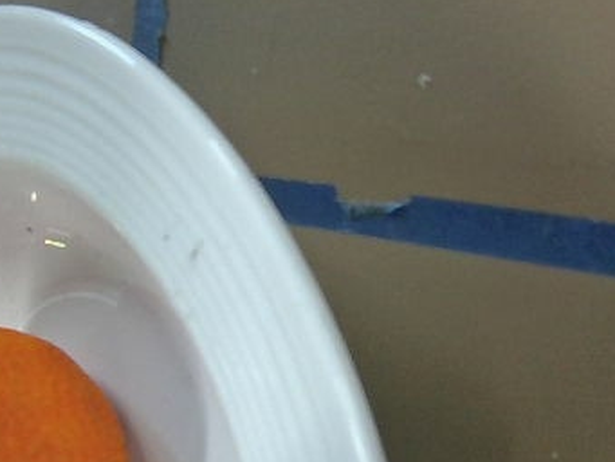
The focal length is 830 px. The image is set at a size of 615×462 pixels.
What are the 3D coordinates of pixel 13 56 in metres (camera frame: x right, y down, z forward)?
(-0.055, -0.033, 0.154)

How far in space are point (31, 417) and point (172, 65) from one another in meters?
0.088

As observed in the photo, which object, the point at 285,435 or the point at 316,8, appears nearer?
the point at 285,435

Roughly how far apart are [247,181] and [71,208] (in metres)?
0.057

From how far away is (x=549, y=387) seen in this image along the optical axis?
0.163m

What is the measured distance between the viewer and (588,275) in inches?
6.30

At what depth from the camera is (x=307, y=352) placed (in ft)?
0.376

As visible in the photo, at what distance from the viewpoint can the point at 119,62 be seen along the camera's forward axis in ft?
0.447

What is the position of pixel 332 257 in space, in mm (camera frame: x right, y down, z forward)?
(5, 6, 182)

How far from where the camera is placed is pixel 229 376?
124mm

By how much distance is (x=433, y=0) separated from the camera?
6.74 inches

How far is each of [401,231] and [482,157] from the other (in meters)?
0.022

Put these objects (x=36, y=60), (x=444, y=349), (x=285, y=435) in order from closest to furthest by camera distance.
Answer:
(x=285, y=435), (x=36, y=60), (x=444, y=349)

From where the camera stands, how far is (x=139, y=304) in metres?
0.180

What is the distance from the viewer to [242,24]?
190 millimetres

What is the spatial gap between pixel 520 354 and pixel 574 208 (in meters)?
0.030

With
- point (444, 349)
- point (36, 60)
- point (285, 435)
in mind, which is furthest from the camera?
point (444, 349)

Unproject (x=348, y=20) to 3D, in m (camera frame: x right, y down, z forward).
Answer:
(0.008, -0.044, 0.179)

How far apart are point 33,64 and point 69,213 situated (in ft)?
0.106

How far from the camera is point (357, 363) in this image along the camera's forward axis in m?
0.180

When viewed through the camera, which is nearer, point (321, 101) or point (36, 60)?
point (36, 60)

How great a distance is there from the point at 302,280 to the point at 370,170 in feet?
0.220
